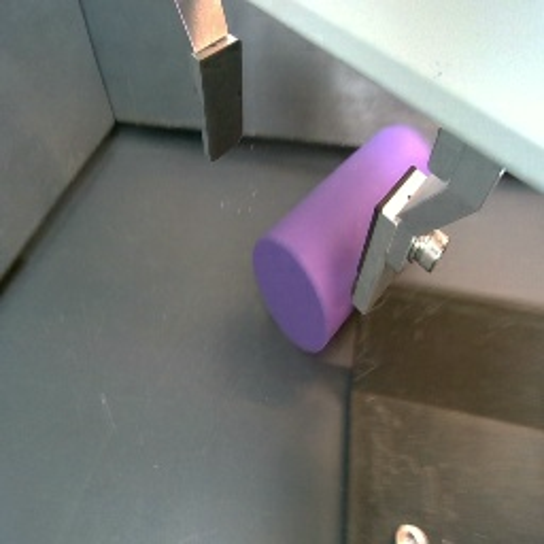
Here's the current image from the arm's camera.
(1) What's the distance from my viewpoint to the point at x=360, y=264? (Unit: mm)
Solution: 136
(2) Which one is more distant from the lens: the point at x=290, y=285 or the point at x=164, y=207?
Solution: point at x=164, y=207
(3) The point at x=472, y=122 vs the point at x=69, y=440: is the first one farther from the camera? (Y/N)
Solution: N
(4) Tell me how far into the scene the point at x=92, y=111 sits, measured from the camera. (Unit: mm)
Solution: 266
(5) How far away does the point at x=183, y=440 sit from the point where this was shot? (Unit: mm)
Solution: 151
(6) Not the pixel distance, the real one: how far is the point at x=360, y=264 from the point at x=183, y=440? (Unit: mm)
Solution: 98
